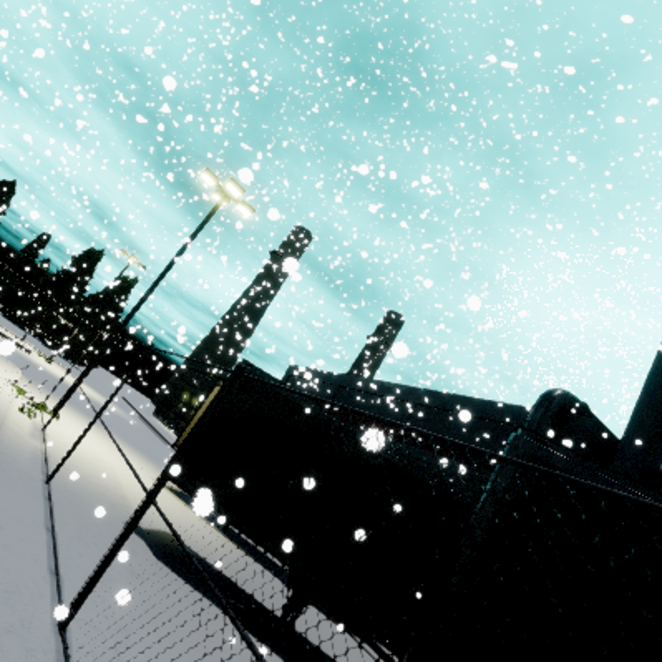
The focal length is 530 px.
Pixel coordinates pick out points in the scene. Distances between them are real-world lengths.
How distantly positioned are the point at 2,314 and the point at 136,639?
6875cm

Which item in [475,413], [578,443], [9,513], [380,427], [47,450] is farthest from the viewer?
[380,427]

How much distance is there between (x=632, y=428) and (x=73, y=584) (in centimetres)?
2016

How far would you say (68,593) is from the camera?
242 inches

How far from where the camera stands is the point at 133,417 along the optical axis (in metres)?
44.4

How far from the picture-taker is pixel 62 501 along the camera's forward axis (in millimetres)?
9213

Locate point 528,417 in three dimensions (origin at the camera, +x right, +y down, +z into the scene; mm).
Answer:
(8253, 3557, 22963)

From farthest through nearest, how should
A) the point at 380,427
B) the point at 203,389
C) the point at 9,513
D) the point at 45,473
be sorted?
the point at 203,389 → the point at 380,427 → the point at 45,473 → the point at 9,513

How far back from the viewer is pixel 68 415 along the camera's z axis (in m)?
20.7

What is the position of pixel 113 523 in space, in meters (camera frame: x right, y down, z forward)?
(-4.11, 3.59, 10.09)

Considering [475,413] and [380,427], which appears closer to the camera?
[475,413]

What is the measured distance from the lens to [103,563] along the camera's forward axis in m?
5.49

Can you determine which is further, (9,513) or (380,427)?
(380,427)

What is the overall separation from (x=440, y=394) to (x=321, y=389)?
44.0ft

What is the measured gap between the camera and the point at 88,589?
5.33 metres

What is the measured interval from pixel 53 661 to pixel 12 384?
1396 cm

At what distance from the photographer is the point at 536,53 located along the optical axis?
13.6m

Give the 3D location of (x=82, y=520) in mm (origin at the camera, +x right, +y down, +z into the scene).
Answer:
(-4203, 3154, 8986)

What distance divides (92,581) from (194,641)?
9.68 ft

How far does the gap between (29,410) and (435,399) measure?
21.6m

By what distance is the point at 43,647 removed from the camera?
481cm

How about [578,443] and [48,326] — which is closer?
[578,443]

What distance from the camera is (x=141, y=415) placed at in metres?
50.0
